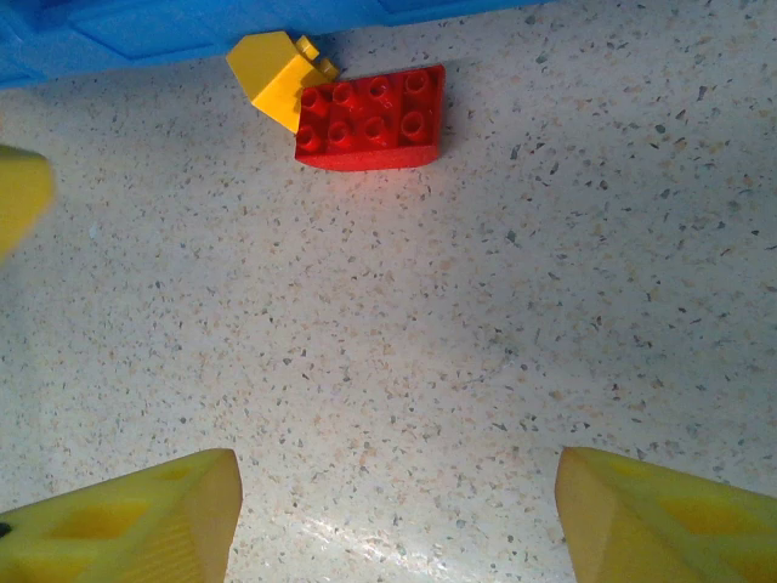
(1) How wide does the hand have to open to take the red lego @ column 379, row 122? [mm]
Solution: 36 mm
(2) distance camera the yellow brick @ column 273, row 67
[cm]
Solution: 19.4 cm
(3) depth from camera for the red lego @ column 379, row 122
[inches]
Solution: 7.0 in
